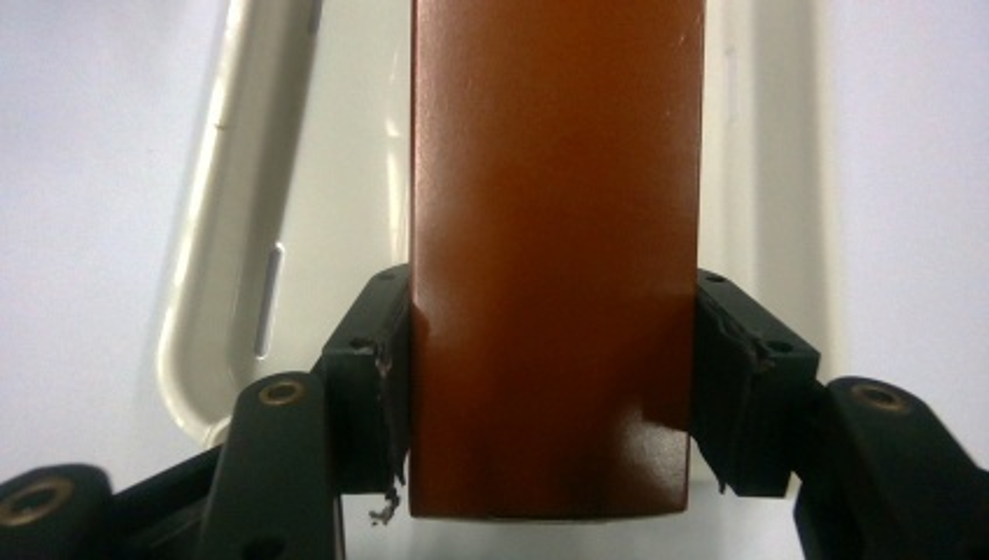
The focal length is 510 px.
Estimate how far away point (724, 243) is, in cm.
21.0
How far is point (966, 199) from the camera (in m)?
0.25
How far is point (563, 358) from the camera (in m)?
0.08
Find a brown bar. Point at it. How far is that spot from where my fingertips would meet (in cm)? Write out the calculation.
Where the fingertips would meet: at (533, 309), depth ≈ 11.2 cm
Brown bar: at (558, 110), depth ≈ 7.5 cm
Forward = object depth - fingertip depth = 7.5 - 11.2 = -3.7 cm
Right of the fingertips ≈ 0.1 cm
Down from the fingertips ≈ -3.2 cm
Distance = √(forward² + right² + down²) = √((-3.7)² + 0.1² + (-3.2)²) = 4.9 cm
